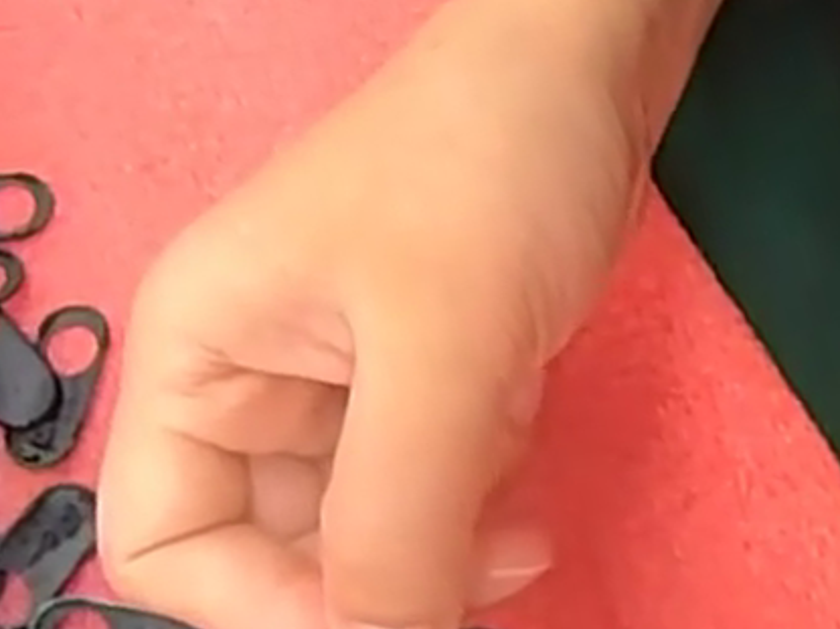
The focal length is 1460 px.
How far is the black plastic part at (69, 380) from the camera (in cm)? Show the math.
Edges: (84, 307), (34, 469)
Physical size ~ 3.2 cm
Apparent size = sqrt((84 - 34)**2 + (469 - 307)**2) = 170 px
Depth = focal length * physical size / apparent size = 1460 * 3.2 / 170 = 27.5 cm
